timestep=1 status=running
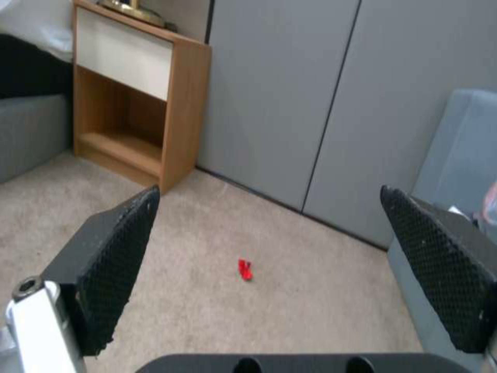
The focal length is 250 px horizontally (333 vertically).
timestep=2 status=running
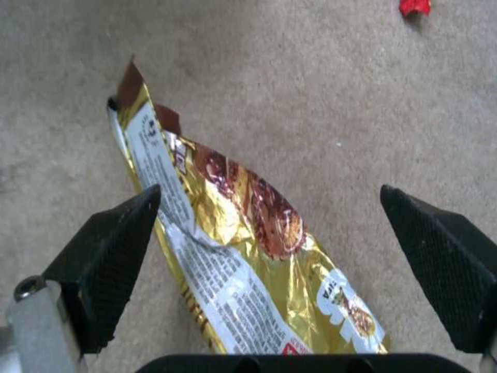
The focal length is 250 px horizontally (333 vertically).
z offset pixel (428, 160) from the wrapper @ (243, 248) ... 6.4 centimetres
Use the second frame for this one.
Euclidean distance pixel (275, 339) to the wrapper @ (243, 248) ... 4.4 centimetres
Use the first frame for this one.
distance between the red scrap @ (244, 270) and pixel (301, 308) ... 19.6 centimetres
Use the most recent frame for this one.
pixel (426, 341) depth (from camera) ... 17.0 centimetres
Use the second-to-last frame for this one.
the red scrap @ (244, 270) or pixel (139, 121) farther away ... pixel (139, 121)
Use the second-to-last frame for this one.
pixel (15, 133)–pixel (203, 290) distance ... 69.6 centimetres
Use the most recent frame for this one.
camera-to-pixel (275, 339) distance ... 14.3 centimetres
